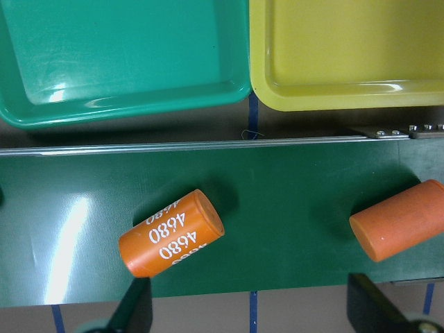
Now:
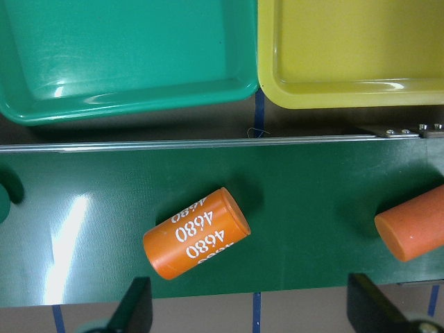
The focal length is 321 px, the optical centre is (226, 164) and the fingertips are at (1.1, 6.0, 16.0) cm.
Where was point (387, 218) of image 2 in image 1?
[360, 219]
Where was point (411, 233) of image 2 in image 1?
[383, 234]
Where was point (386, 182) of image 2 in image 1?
[360, 183]
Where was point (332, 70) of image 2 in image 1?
[326, 72]
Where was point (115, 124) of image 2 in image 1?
[112, 127]
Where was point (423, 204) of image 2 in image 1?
[395, 205]
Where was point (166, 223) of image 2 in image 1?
[141, 224]
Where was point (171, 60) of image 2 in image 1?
[166, 64]
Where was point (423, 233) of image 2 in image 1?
[394, 234]
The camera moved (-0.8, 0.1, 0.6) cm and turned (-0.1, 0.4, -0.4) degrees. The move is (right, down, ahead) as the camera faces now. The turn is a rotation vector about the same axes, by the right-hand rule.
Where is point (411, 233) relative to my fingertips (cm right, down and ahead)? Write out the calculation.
Same point in image 1: (383, 234)
Lens distortion: too large to triangulate
Depth by eye ≈ 27.5 cm
Right of the camera ≈ 16.0 cm
Down from the camera ≈ 5.9 cm
From the fingertips = (right, down, depth) - fingertips = (16.0, 5.9, 27.5) - (1.1, 6.0, 16.0) = (14.9, -0.1, 11.5) cm
Between the fingers? no
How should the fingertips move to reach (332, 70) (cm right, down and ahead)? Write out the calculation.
Same point in image 1: (326, 72)
Lens distortion: small
Without the rotation = (326, 72) rotated by (0.1, -0.4, 0.4) degrees = (324, 72)
Disparity in x = 324 - 332 = -8 px, too small to triangulate
Depth by eye ≈ 33.0 cm
Right of the camera = (x - centre x) · depth / focal length = (332 - 226) · 33.0 / 321 = 10.9 cm
Down from the camera = (y - centre y) · depth / focal length = (70 - 164) · 33.0 / 321 = -9.7 cm
From the fingertips = (right, down, depth) - fingertips = (10.9, -9.7, 33.0) - (1.1, 6.0, 16.0) = (9.8, -15.7, 17.0) cm
Between the fingers? no
